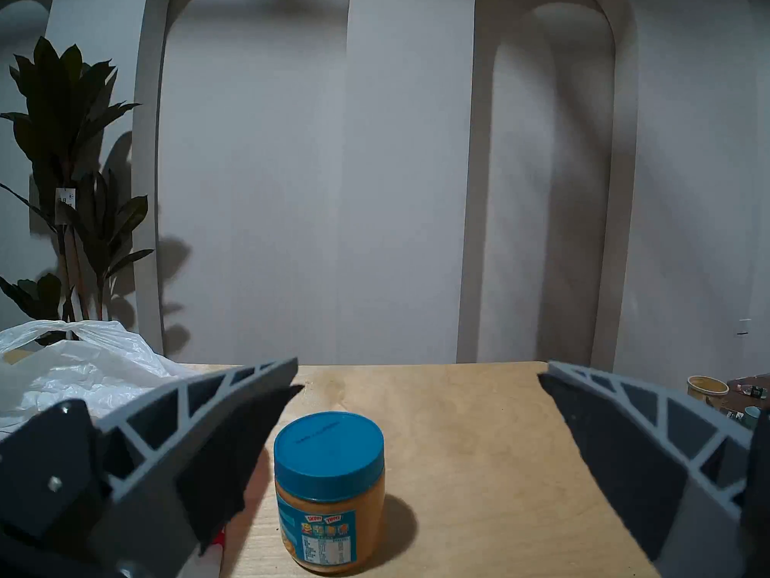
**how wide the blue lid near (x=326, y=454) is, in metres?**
around 0.069 m

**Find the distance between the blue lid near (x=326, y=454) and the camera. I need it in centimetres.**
around 23.0 cm

